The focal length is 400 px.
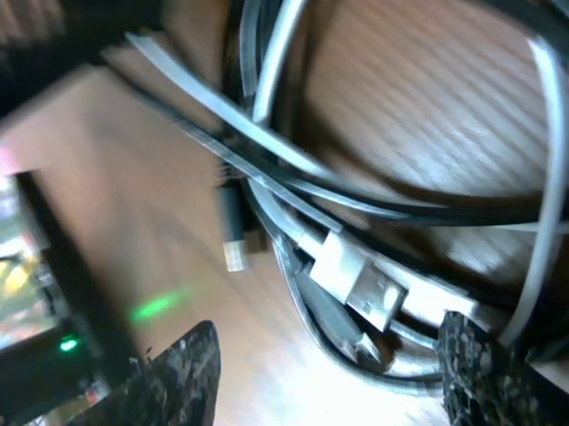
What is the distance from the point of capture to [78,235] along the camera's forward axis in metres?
0.37

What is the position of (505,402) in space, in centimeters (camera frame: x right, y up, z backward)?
(3.6, -3.1, -6.1)

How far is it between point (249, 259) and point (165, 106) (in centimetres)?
7.9

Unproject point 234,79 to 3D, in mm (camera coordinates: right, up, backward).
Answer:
(-17, 45, -136)

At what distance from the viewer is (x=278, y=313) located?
16.0 centimetres

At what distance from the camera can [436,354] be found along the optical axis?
10.6 centimetres

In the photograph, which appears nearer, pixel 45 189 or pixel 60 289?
pixel 60 289

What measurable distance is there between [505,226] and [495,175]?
0.01m

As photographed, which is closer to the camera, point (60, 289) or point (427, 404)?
point (427, 404)

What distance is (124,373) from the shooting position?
0.33 meters

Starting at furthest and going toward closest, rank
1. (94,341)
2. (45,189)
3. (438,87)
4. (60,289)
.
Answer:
(45,189), (60,289), (94,341), (438,87)

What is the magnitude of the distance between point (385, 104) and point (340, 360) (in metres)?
0.09

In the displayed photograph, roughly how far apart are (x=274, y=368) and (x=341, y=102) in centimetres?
12.1

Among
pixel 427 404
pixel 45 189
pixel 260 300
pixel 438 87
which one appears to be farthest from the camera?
pixel 45 189

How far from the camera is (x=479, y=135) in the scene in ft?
0.27

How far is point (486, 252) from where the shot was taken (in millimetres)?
88

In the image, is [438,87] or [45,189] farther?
[45,189]

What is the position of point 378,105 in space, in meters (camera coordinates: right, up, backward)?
(0.024, 0.028, -0.100)

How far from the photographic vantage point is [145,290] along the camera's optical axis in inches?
10.83

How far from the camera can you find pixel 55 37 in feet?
0.34

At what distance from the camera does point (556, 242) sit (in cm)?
7.6

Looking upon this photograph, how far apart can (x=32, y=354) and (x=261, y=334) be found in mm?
261

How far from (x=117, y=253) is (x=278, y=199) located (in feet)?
0.68
